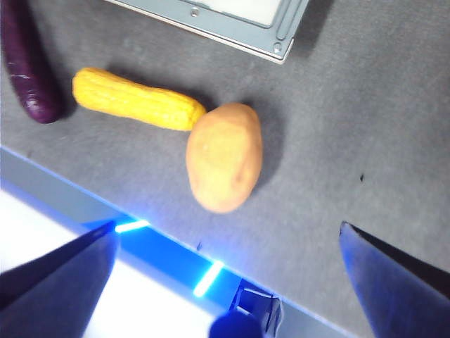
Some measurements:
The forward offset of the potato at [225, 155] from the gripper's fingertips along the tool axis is 11.2 cm.
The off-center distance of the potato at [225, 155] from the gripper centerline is 0.4 cm to the left.
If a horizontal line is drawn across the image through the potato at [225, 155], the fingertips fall below it.
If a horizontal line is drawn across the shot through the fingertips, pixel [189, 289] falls below it.
